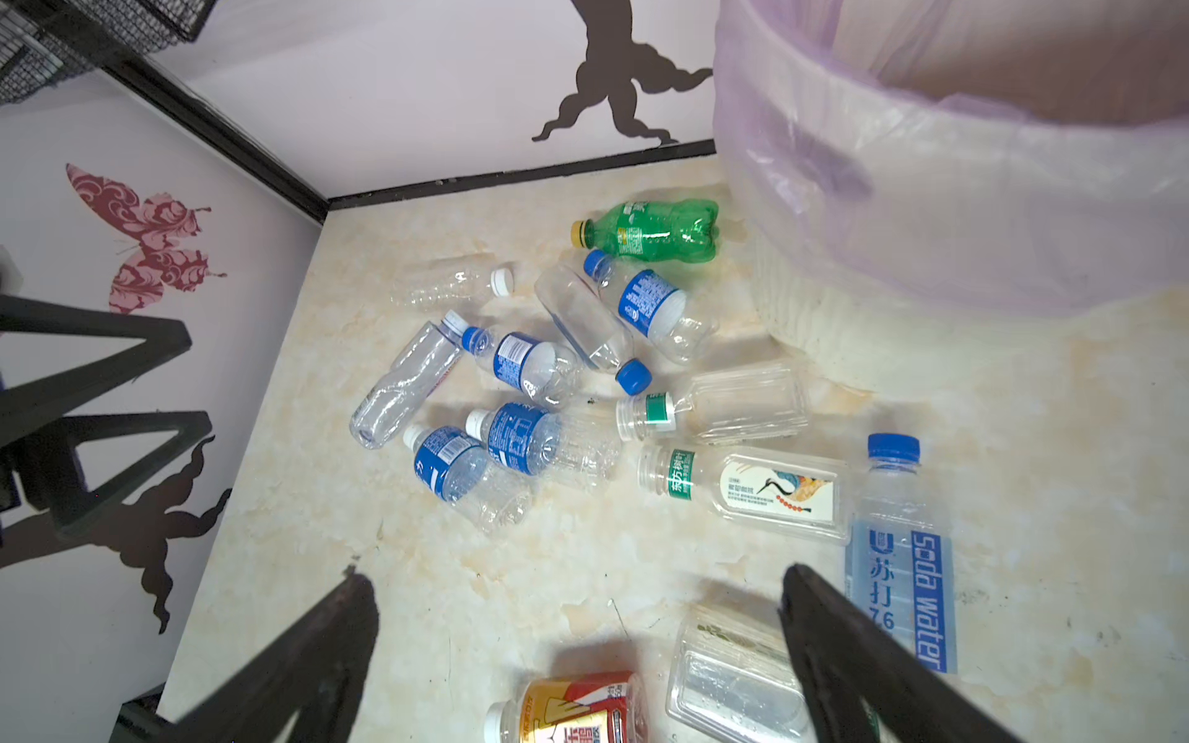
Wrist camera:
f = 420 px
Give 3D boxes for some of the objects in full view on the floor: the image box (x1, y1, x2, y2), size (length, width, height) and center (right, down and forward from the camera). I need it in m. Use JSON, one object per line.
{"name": "clear plastic bottle", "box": [535, 263, 652, 394], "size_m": [0.157, 0.050, 0.056], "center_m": [0.002, -0.038, 0.444]}
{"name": "green plastic bottle", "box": [572, 199, 718, 263], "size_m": [0.157, 0.052, 0.061], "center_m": [0.053, -0.133, 0.455]}
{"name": "soda water bottle", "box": [448, 311, 583, 409], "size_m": [0.175, 0.058, 0.058], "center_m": [-0.093, -0.017, 0.469]}
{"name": "clear plastic bottle", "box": [349, 321, 462, 450], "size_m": [0.163, 0.046, 0.051], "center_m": [-0.219, 0.019, 0.504]}
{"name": "clear plastic bottle", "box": [393, 254, 515, 312], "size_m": [0.200, 0.071, 0.030], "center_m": [-0.195, -0.120, 0.552]}

